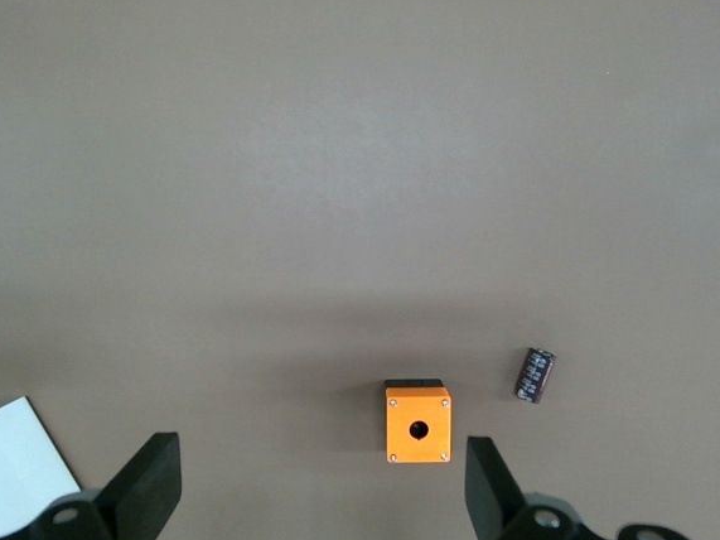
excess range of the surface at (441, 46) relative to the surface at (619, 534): 46.3 cm.
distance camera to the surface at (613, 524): 63.2 cm.
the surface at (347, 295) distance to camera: 59.8 cm.
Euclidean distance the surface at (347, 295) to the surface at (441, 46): 31.3 cm.
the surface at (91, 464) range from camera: 62.5 cm.
